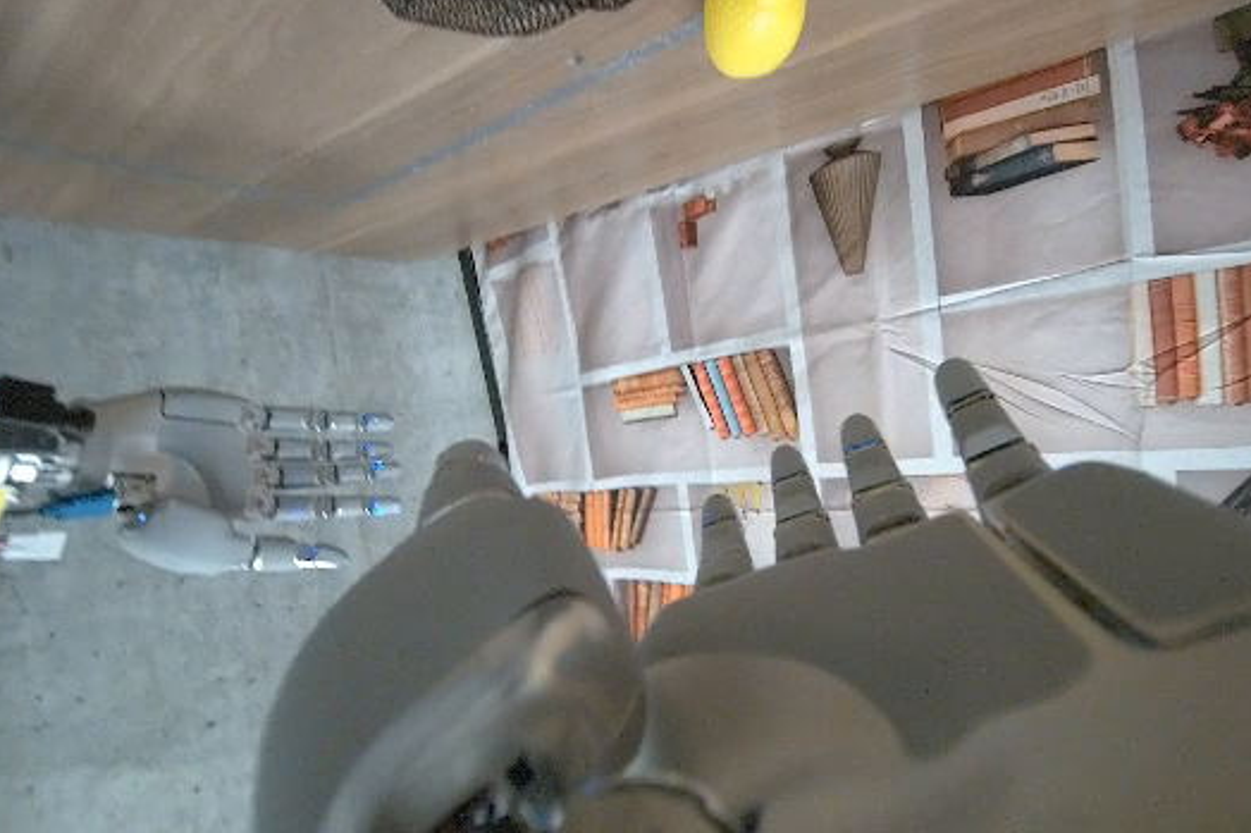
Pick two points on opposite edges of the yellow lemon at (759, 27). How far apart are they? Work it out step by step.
Real size ≈ 5.9 cm
Opposite edges: (705, 27), (803, 27)
Size in pixels = 803 - 705 = 98 px
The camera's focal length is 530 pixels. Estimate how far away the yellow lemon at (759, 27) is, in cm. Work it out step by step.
Distance from the camera = focal length · real size / size in pixels = 530 · 5.9 / 98 = 31.9 cm
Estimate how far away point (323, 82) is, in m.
0.396
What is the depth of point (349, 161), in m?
0.530
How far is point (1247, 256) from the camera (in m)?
0.434
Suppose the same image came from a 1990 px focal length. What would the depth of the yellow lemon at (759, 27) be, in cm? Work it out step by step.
Distance from the camera = focal length · real size / size in pixels = 1990 · 5.9 / 98 = 119.8 cm
